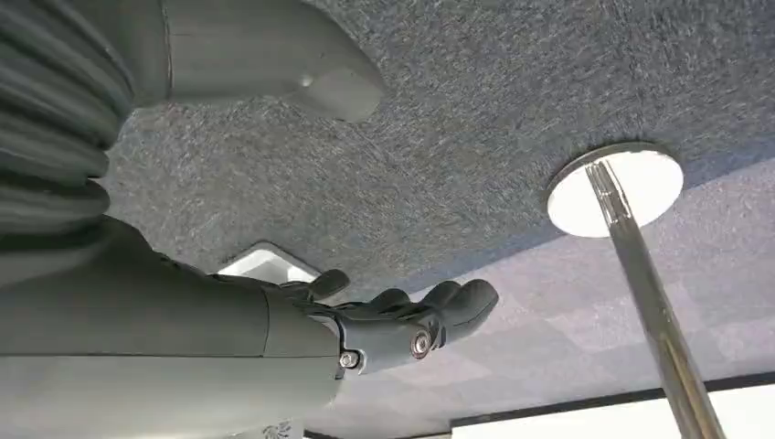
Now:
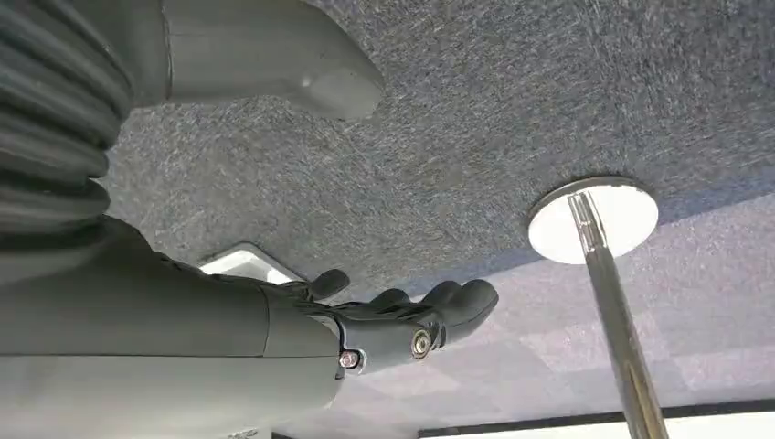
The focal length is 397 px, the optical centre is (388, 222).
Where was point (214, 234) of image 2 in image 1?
[231, 236]
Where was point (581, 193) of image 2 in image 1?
[600, 162]
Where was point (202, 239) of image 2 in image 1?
[220, 241]
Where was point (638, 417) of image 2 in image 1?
[679, 392]
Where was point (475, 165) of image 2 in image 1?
[488, 142]
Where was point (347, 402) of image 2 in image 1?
[377, 395]
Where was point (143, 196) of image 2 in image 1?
[159, 203]
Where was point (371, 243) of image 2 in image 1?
[388, 233]
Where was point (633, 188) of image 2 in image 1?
[655, 153]
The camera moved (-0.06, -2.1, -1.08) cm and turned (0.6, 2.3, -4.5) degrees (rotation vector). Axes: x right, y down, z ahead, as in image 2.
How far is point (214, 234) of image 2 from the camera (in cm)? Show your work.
Match in image 1: (231, 236)
Lens distortion: small
Corrected for the turn = (231, 236) rotated by (-0.6, -2.3, 4.5) degrees = (211, 227)
Parallax in y = 227 - 234 = -7 px, too small to triangulate
Depth by eye ≈ 114.8 cm
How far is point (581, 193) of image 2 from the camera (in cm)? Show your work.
Match in image 1: (600, 162)
Lens distortion: small
Corrected for the turn = (600, 162) rotated by (-0.6, -2.3, 4.5) degrees = (583, 183)
Parallax in y = 183 - 193 = -10 px
Pixels from centre = 183 - 222 = -39 px
Depth = (focal length · move down - pixels from centre · move ahead) / parallax = (397 · (-2.1) - (-39) · (-1.08)) / (-10) = (-833.7 - 42.12) / (-10) = -875.82 / (-10) = 87.6 cm
